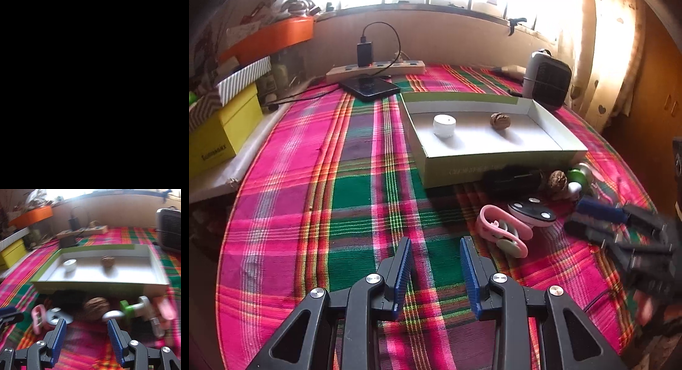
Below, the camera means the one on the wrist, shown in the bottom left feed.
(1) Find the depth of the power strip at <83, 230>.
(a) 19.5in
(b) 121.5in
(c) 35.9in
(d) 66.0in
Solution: (a) 19.5in
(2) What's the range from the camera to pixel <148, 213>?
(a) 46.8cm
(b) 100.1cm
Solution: (a) 46.8cm
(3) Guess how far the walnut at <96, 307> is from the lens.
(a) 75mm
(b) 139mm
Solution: (b) 139mm
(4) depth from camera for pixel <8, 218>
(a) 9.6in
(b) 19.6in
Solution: (b) 19.6in
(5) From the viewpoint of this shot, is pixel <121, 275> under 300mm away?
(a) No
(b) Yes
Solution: (b) Yes
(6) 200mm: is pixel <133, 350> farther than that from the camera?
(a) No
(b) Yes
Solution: (a) No
